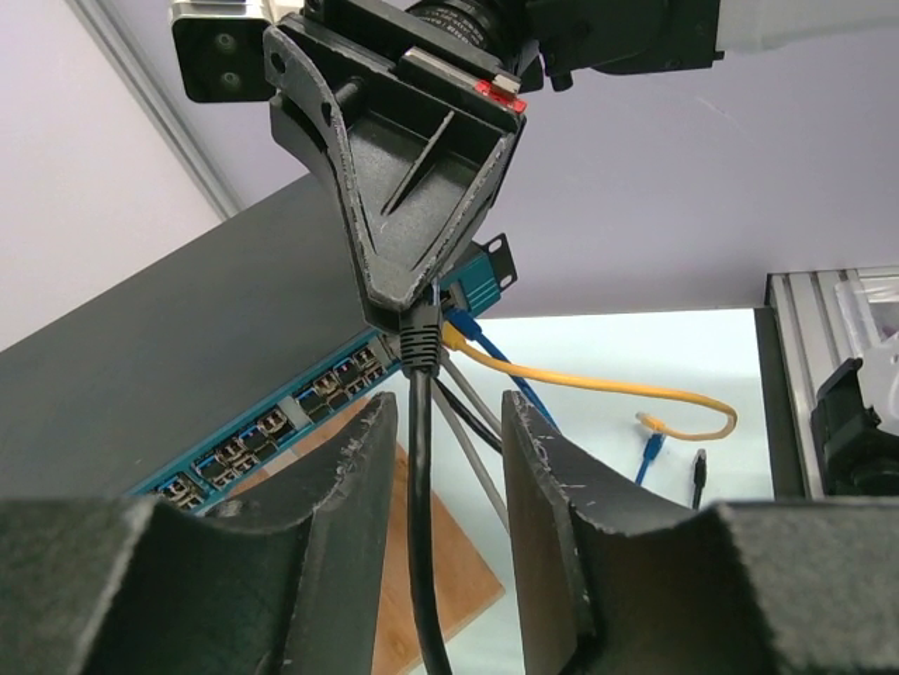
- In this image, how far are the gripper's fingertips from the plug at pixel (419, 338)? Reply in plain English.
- The gap from the gripper tips to the plug at pixel (419, 338) is around 0.031 m.
